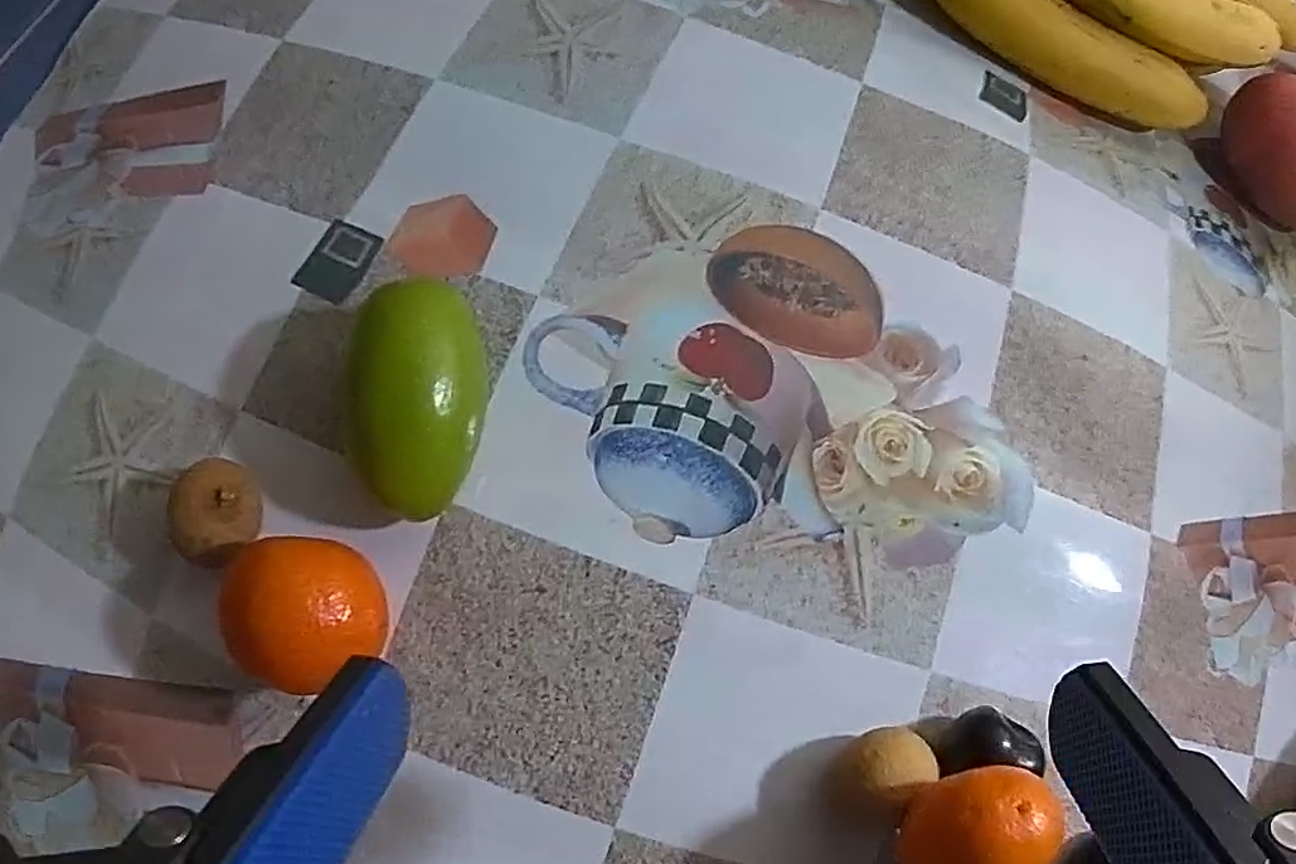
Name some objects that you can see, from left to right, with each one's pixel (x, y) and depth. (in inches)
green mango: [417, 384], 6.3 in
dark purple grape: [983, 736], 6.5 in

